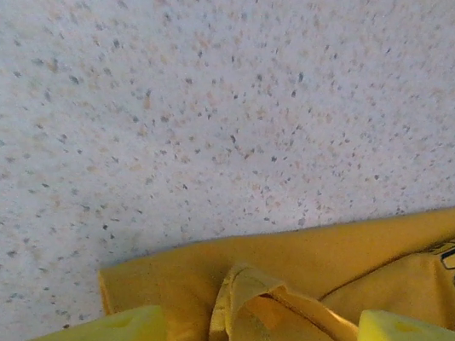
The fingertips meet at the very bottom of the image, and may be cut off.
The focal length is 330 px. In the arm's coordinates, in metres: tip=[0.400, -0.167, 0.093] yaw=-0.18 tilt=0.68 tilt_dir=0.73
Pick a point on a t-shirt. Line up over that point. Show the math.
T-shirt: pixel (265, 332)
Going straight down, the gripper lands at: (199, 285)
Error right in the image ≈ 0.019 m
Error up in the image ≈ -0.016 m
Image right, in the arm's axes = (cos(yaw), sin(yaw)) = (cos(-0.18), sin(-0.18)) = (0.984, -0.179)
Image up, in the arm's axes = (-sin(yaw), cos(yaw)) = (0.179, 0.984)
Move = error right × image right + error up × image up = 0.019 × (0.984, -0.179) + (-0.016) × (0.179, 0.984) = (0.016, -0.019) m
Target = tip + move = (0.400, -0.167) + (0.016, -0.019) = (0.416, -0.186) m
Distance to move = √(0.016² + (-0.019)²) = 0.025 m
Lined up already (within 0.02 m)? 0.025 ≥ 0.02, so no
